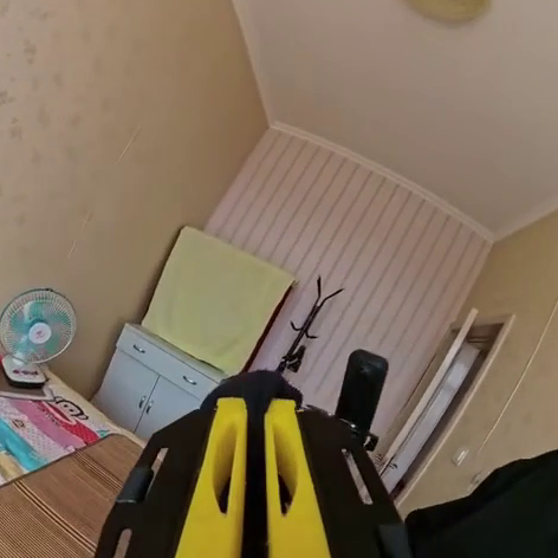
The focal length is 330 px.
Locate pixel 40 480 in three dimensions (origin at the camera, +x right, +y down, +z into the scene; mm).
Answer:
(-777, 574, 751)

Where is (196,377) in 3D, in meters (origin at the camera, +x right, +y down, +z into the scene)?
(-0.582, 0.672, 2.227)

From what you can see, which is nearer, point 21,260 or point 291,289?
point 21,260

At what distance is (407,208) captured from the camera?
9.299 ft

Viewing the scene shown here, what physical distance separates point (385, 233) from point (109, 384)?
8.363 feet

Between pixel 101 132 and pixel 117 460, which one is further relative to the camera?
pixel 101 132

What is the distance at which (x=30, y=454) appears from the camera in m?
0.84

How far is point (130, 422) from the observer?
218.4 cm

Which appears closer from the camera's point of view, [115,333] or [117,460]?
[117,460]

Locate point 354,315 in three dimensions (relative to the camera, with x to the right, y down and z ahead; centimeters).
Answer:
(59.8, 26.7, 264.3)

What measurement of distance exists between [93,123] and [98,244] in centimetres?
69.5

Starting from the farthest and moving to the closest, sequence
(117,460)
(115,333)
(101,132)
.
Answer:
(115,333), (101,132), (117,460)

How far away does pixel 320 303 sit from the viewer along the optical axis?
2.66m

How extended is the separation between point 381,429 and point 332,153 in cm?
241.2

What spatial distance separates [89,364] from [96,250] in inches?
32.69

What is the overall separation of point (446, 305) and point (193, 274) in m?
2.05

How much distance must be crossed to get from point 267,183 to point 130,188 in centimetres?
134.8

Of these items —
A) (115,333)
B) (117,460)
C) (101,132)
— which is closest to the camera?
(117,460)

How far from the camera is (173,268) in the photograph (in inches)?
103.09

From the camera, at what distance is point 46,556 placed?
495 millimetres

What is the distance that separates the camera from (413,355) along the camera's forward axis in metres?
2.53

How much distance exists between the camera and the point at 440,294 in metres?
2.64

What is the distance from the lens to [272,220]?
2.91 m
